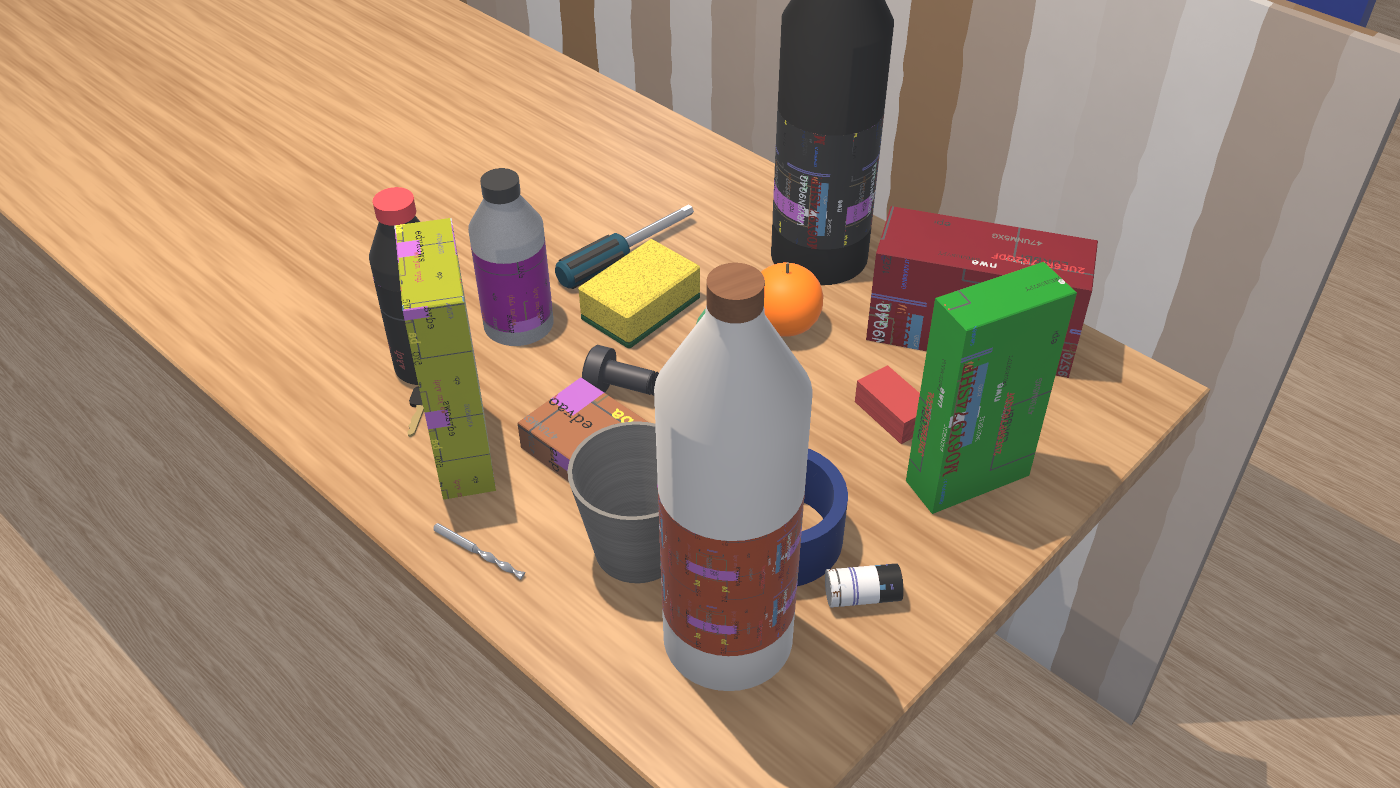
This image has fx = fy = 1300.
(1) Which one's further back, the bottle near [510, 262] or the battery near [864, 585]?
[A] the bottle [B] the battery
Solution: [A]
(2) Which has more distance from the camera: the spot at pixel [1154, 267] or the cup near [620, 489]?
[A] the spot at pixel [1154, 267] [B] the cup near [620, 489]
Solution: [A]
(3) Estimate the distance from the camera to the spot at pixel [1047, 303].
[A] 86 cm [B] 45 cm
Solution: [A]
(4) What's the range from the camera to the box near [987, 384]?
[A] 19 cm [B] 89 cm [C] 41 cm [D] 189 cm
Solution: [B]
